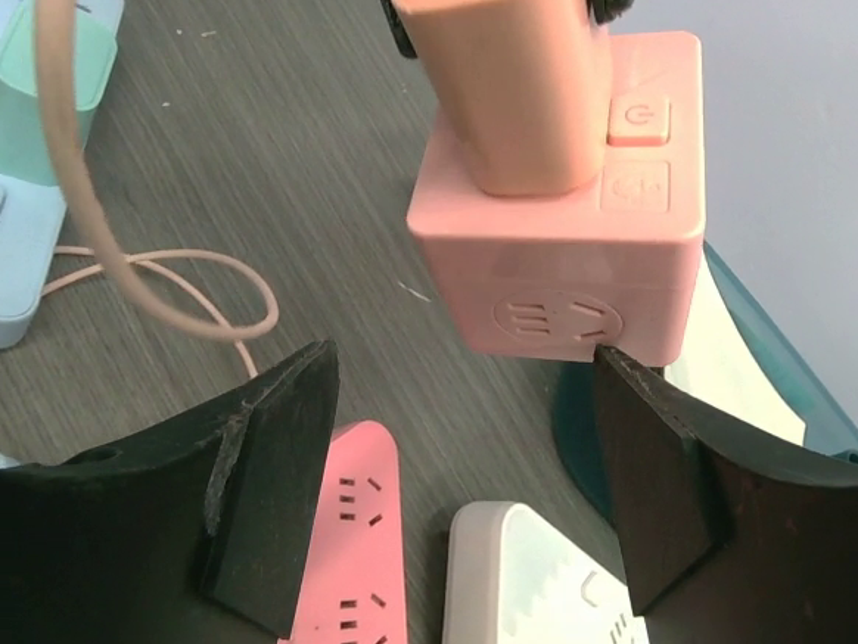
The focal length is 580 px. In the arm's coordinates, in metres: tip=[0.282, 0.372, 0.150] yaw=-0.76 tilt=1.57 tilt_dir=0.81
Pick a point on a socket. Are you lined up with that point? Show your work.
Socket: at (351, 600)
Spot straight below the gripper: (463, 360)
Offset right in the image ≈ 0.032 m (measured parallel to the ground, though from here the point appears left of the landing spot)
Offset up in the image ≈ -0.037 m
Image right, in the arm's axes = (cos(yaw), sin(yaw)) = (cos(-0.76), sin(-0.76)) = (0.725, -0.689)
Image up, in the arm's axes = (-sin(yaw), cos(yaw)) = (0.689, 0.725)
Move = offset right · image right + offset up · image up = 0.032 · (0.725, -0.689) + (-0.037) · (0.689, 0.725) = (-0.002, -0.049) m
New position = tip + move = (0.282, 0.372) + (-0.002, -0.049) = (0.280, 0.323) m
Length of the move = √((-0.002)² + (-0.049)²) = 0.049 m
Lined up (within 0.02 m)? 0.049 ≥ 0.02, so no
